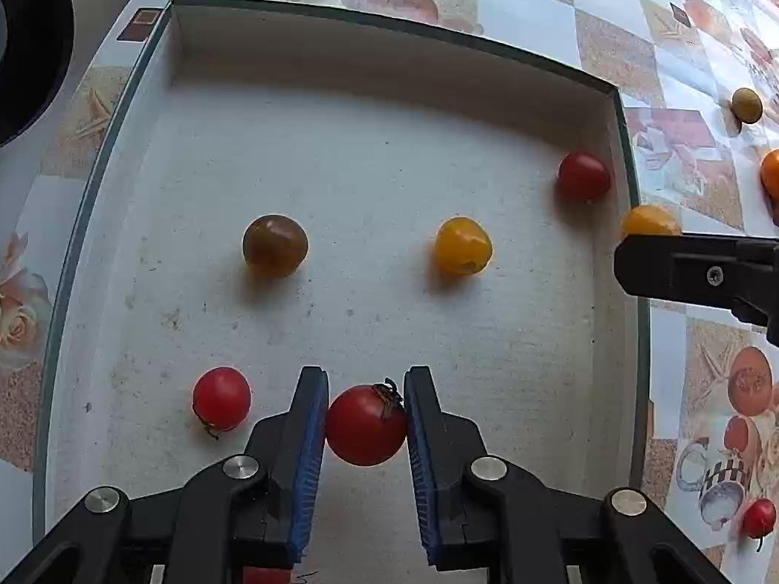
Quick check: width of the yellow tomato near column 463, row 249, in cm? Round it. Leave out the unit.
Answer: 2
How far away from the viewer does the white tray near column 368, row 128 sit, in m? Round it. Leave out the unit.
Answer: 0.19
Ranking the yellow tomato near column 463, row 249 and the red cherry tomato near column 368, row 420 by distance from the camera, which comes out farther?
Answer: yellow tomato
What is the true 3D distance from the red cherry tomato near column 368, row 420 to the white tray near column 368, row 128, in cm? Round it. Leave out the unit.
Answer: 13
